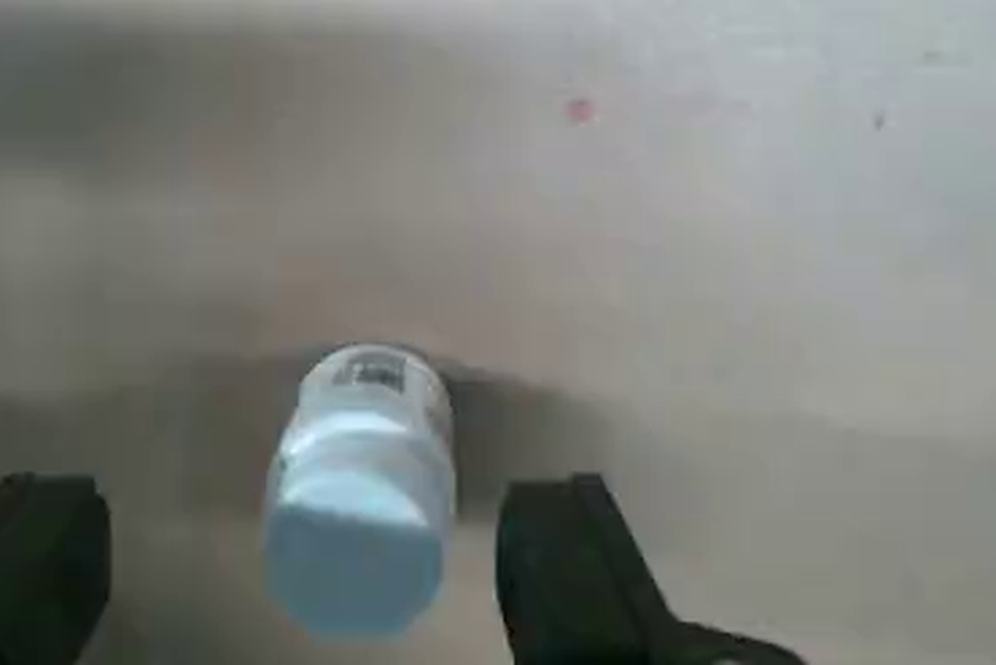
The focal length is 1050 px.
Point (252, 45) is 0 millimetres above the table.
